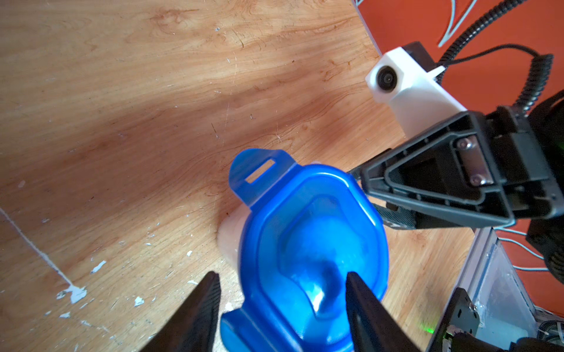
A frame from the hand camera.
1. My fingers need to get to the blue lid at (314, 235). Left or right, up or down, forward or back, by how much each?
The fingertips need to go 1.5 cm to the right, 1.7 cm up and 1.1 cm forward.
